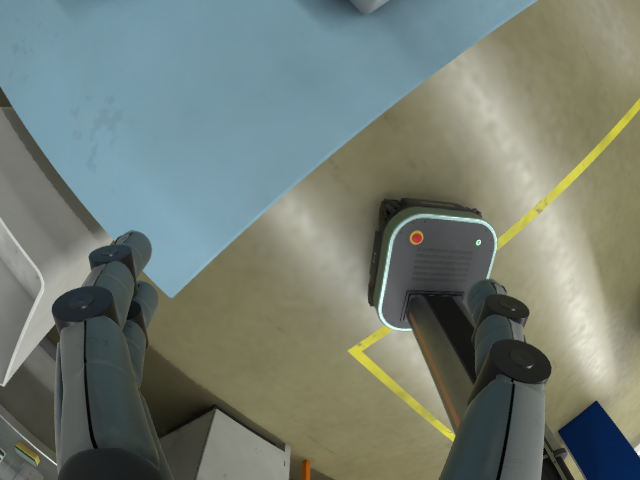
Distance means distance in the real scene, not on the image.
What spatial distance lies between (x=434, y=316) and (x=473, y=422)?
0.98m

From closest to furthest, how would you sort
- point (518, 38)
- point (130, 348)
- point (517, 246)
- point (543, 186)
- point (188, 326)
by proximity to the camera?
point (130, 348)
point (518, 38)
point (543, 186)
point (517, 246)
point (188, 326)

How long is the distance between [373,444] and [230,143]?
81.59 inches

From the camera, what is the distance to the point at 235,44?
302 mm

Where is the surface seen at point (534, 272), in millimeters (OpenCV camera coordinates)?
(1069, 162, 1374)

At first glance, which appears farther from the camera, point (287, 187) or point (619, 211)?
point (619, 211)

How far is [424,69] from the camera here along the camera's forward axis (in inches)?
12.37

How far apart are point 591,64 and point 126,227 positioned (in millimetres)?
1870

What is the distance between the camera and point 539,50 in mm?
1012

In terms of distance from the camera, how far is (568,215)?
4.176 ft

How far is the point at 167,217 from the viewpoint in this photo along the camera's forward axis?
0.37m

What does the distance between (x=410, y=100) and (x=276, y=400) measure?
5.226 ft

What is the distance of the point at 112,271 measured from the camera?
0.274ft

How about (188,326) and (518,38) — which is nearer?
(518,38)

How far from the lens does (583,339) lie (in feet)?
5.13

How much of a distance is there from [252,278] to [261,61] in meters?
1.12

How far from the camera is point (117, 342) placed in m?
0.06

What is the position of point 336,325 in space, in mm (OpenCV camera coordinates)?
(75, 388, 1442)

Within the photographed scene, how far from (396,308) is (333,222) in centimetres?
41.1

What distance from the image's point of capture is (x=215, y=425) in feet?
4.71

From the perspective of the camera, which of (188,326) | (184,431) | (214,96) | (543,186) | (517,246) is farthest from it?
(184,431)

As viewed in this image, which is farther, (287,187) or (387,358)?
(387,358)

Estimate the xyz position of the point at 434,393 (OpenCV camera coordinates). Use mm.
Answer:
(650, 871, 1628)
